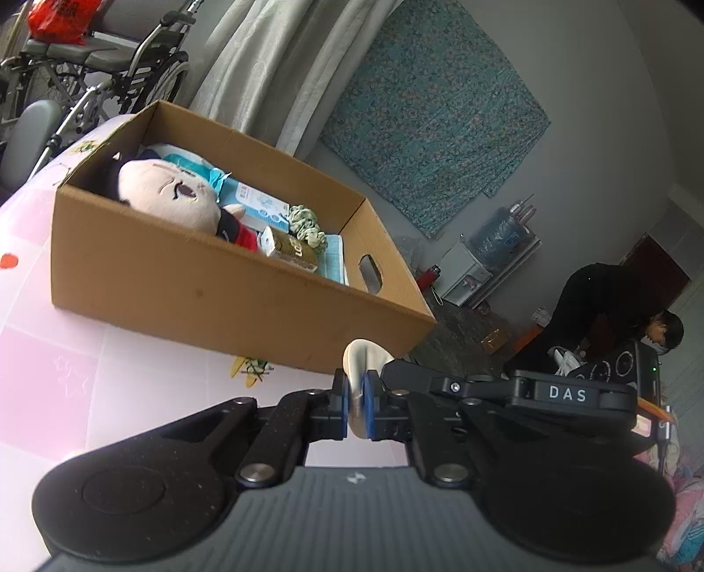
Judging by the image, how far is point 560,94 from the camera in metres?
1.479

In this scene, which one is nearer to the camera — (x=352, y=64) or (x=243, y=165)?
(x=243, y=165)

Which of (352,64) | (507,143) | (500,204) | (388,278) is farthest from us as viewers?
(500,204)

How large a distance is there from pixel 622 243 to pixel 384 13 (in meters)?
3.098

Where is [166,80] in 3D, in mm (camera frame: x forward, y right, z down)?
(816, -653, -747)

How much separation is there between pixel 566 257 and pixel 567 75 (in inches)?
59.82

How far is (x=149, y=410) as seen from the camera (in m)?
0.200

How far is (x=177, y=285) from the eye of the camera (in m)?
0.212

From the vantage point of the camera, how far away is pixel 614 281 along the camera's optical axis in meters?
1.404

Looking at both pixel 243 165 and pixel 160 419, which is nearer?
pixel 160 419

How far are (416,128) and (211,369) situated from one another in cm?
167.1

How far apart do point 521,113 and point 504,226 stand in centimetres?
75.1

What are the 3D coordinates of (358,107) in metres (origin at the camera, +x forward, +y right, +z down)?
(1.424, 0.022, -0.920)

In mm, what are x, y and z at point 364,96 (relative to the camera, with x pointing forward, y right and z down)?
(1388, 52, -966)

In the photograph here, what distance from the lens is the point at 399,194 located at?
183.3 centimetres

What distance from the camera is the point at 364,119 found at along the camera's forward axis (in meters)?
1.472

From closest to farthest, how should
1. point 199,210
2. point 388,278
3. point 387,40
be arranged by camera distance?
1. point 199,210
2. point 388,278
3. point 387,40

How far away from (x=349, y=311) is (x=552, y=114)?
215.3 cm

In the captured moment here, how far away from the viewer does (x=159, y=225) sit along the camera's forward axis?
17.7 centimetres

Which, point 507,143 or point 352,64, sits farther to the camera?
point 507,143

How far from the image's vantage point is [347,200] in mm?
512

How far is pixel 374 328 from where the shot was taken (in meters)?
0.300

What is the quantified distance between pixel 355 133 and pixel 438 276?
1.011 meters
